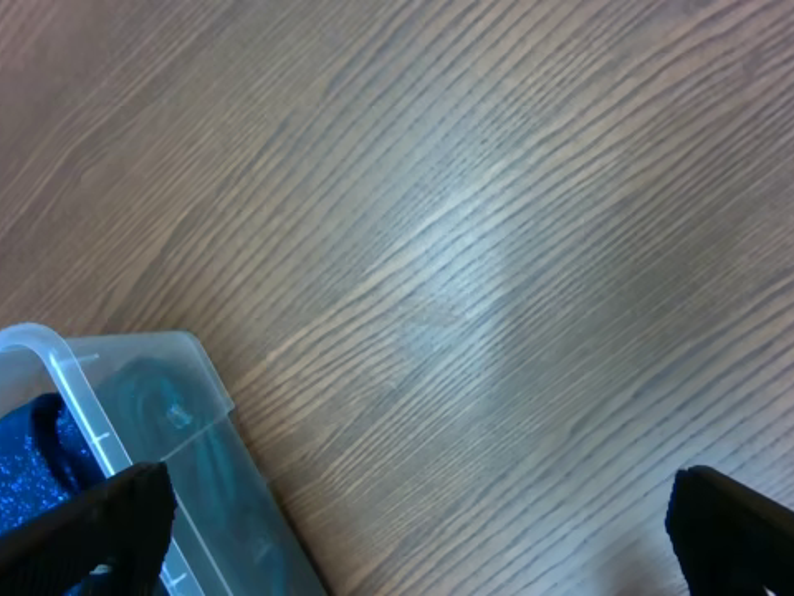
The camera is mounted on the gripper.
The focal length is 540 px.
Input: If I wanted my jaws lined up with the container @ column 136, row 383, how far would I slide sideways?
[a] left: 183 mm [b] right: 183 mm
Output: [a] left: 183 mm
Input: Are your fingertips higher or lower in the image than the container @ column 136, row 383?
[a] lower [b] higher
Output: [a] lower
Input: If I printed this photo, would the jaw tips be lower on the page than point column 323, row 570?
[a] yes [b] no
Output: [b] no
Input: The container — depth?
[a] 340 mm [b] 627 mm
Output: [a] 340 mm
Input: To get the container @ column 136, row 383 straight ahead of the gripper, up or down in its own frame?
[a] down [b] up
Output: [a] down
